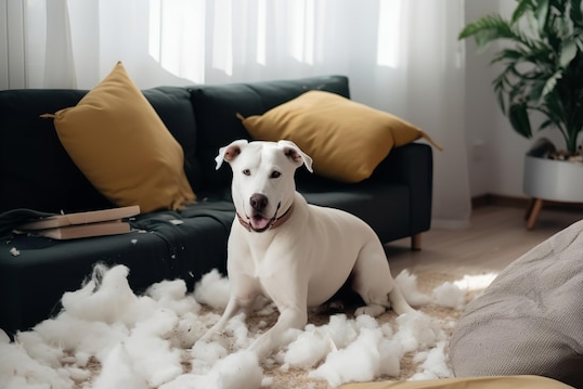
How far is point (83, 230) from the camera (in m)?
3.12
